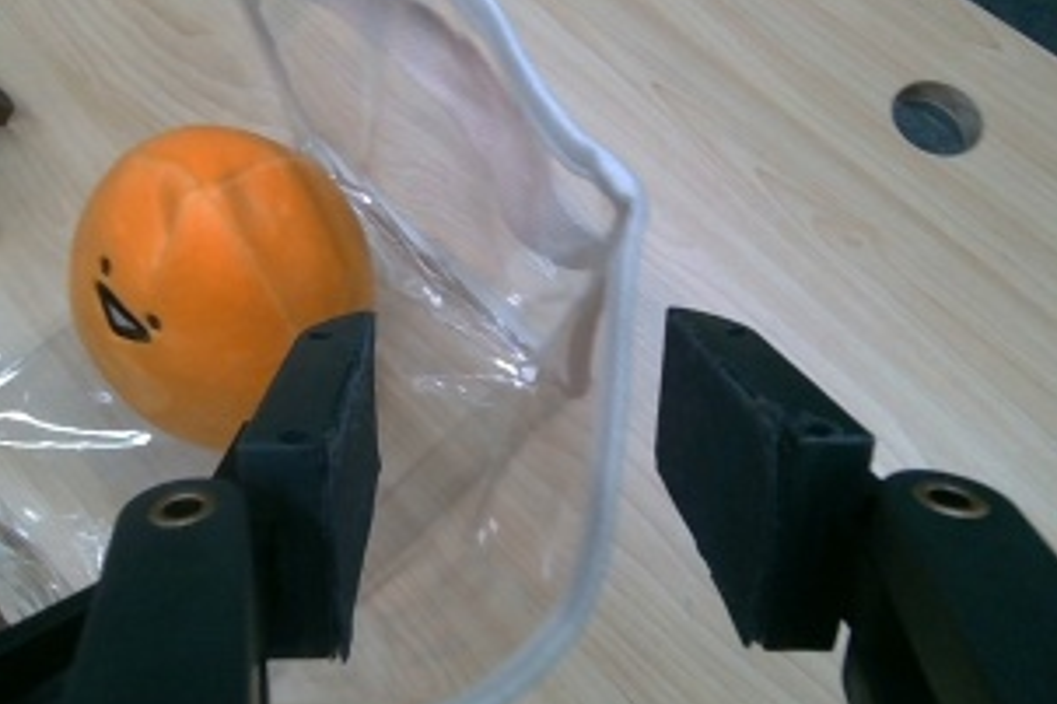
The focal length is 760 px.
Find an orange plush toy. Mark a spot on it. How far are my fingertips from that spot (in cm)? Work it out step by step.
Where the fingertips would meet: pixel (517, 359), depth ≈ 11.2 cm
Orange plush toy: pixel (218, 246), depth ≈ 24.3 cm
Ahead = object depth − fingertip depth = 24.3 − 11.2 = 13.1 cm
Right of the fingertips ≈ -8.5 cm
Down from the fingertips ≈ -2.8 cm
Distance = √(ahead² + right² + down²) = √(13.1² + (-8.5)² + (-2.8)²) = 15.9 cm
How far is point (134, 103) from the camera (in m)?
0.425
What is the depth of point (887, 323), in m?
0.373
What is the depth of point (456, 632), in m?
0.325
